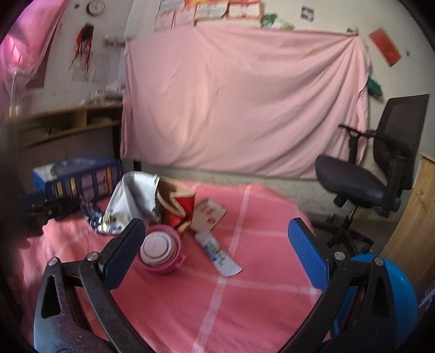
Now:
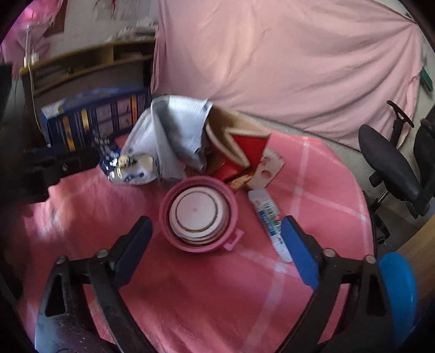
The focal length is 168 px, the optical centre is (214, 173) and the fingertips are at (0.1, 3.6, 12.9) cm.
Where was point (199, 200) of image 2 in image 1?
[157, 239]
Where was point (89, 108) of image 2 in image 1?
[76, 176]
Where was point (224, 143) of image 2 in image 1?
[169, 203]
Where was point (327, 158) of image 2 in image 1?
[266, 199]
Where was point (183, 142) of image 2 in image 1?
[145, 204]
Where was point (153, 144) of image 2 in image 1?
[126, 206]
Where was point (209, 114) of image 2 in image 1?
[158, 185]
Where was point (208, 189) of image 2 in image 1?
[162, 232]
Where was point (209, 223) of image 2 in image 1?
[164, 252]
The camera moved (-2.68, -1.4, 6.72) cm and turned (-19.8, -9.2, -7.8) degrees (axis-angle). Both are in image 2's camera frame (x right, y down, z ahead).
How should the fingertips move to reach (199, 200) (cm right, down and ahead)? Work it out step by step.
Same point in image 1: (157, 239)
Lens distortion: too large to triangulate
Estimated depth ≈ 11.1 cm
Right of the camera = (x − centre x) × depth / focal length = (199 − 214) × 11.1 / 168 = -1.0 cm
Down from the camera = (y − centre y) × depth / focal length = (200 − 173) × 11.1 / 168 = 1.8 cm
Offset = (right, down, depth) − fingertips = (-1.0, 1.8, 11.1) − (0.1, 3.6, 12.9) = (-1.1, -1.8, -1.8) cm
If I closed now, would that point be between the fingertips? no
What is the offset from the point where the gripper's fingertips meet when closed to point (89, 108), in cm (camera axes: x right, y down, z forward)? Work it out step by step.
Same point in image 1: (76, 176)
Lens distortion: too large to triangulate
Estimated depth ≈ 17.5 cm
Right of the camera ≈ -17.8 cm
Down from the camera ≈ -9.4 cm
Offset = (right, down, depth) − fingertips = (-17.8, -9.4, 17.5) − (0.1, 3.6, 12.9) = (-17.9, -13.0, 4.6) cm
If I closed now, would that point be between the fingertips? no
